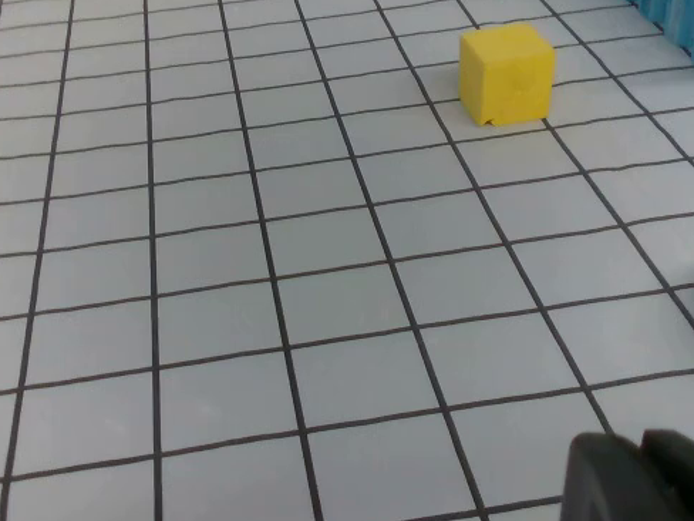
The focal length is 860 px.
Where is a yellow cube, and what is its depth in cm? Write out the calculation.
Pixel: (505, 74)
Endpoints: (506, 24), (506, 124)
Size in the image = 124 - 24 = 100 px
Physical size: about 5.4 cm
Depth = focal length * physical size / size in the image = 860 * 5.4 / 100 = 46.4 cm
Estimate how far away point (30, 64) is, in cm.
55.8
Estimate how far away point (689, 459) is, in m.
0.103
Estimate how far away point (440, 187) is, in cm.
42.1
